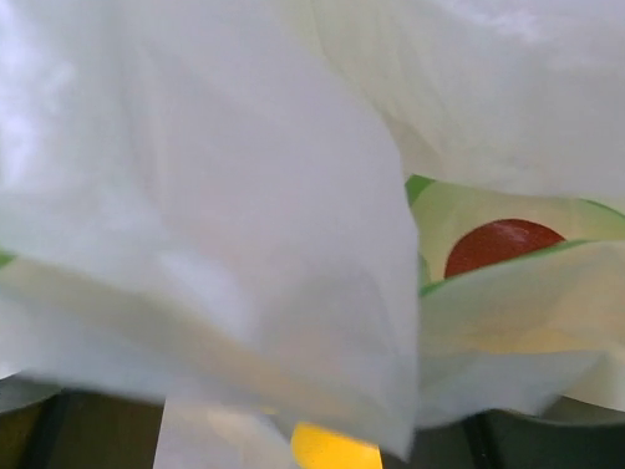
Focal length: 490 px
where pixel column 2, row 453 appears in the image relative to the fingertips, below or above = Below.
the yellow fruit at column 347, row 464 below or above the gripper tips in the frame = Below.
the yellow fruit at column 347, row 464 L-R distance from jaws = Right: 3.0 cm.
